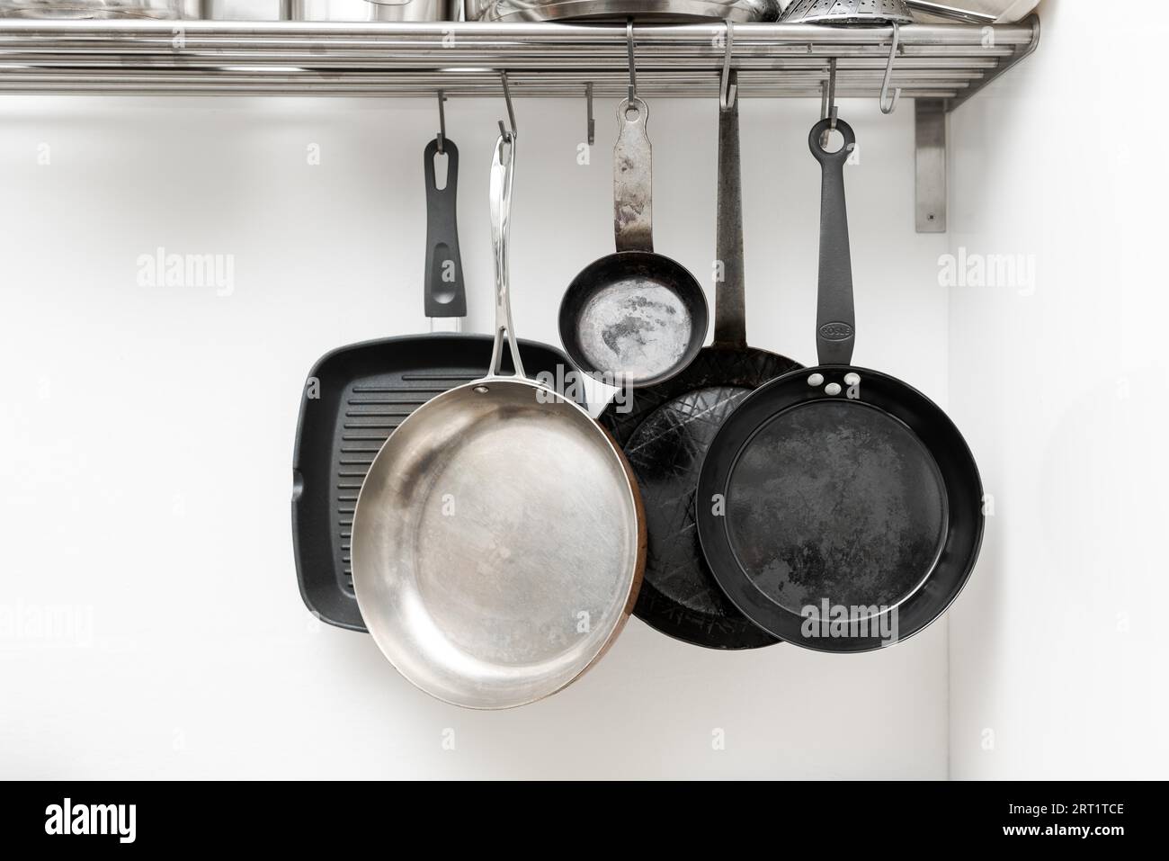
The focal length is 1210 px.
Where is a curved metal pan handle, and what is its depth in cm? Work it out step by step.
Position in the image: (834, 250)
Edges: (829, 120), (836, 363)
Span in pixels = sqrt((836 - 829)^2 + (363 - 120)^2) = 243 px
Physical span ≈ 21.3 cm
Depth = focal length * physical span / span in pixels = 1210 * 21.3 / 243 = 106.1 cm
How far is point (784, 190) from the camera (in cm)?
120.6
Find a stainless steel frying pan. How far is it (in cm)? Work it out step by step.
Position in the image: (498, 528)
Edges: (489, 705), (513, 135)
Span in pixels = sqrt((513 - 489)^2 + (705 - 135)^2) = 571 px
Physical span ≈ 53.5 cm
Depth = focal length * physical span / span in pixels = 1210 * 53.5 / 571 = 113.4 cm
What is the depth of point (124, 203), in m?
1.21
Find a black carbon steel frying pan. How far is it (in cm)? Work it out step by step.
Position in the image: (685, 443)
Edges: (671, 634), (732, 73)
Span in pixels = sqrt((732 - 671)^2 + (634 - 73)^2) = 564 px
Physical span ≈ 53.6 cm
Depth = focal length * physical span / span in pixels = 1210 * 53.6 / 564 = 115.0 cm
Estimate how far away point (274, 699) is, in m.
1.22
